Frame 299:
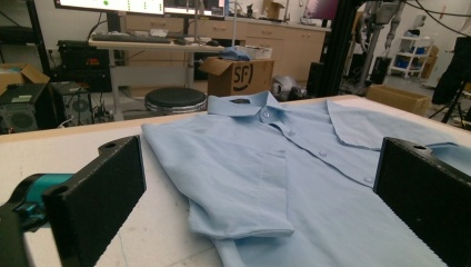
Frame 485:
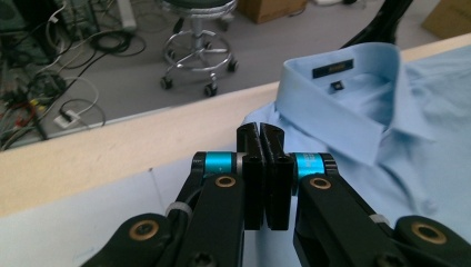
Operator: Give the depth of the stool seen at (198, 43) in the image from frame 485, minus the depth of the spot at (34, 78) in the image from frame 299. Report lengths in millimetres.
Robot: -893mm
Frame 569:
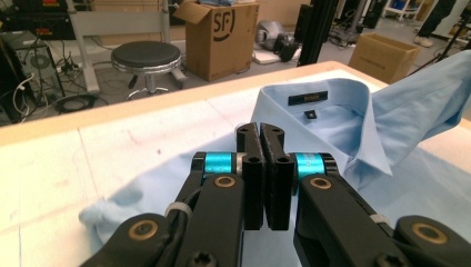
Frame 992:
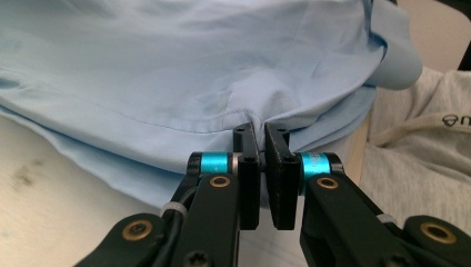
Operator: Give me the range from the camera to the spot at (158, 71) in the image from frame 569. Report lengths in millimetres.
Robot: 1080mm
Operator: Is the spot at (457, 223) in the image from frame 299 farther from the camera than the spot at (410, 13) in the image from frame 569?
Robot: No
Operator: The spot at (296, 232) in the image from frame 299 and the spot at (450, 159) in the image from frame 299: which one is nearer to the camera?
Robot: The spot at (296, 232) in the image from frame 299
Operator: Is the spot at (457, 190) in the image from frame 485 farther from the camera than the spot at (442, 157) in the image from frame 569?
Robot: No
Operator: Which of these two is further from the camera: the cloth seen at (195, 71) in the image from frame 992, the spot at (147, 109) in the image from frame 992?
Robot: The cloth seen at (195, 71) in the image from frame 992
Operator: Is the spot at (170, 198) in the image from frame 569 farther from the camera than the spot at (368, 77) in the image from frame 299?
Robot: No
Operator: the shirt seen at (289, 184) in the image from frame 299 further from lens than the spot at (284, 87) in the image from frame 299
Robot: No
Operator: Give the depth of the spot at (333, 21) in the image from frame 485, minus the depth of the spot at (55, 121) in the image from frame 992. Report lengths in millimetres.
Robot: 1642mm
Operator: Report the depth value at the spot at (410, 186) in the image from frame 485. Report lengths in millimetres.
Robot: 215mm
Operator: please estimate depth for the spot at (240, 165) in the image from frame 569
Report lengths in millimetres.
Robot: 88mm
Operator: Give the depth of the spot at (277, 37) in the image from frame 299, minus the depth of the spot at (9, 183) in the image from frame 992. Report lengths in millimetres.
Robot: 2925mm
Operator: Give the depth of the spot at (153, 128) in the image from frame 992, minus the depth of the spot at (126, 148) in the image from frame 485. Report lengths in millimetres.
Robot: -76mm
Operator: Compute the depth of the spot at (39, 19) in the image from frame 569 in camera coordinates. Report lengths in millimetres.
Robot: 2055mm
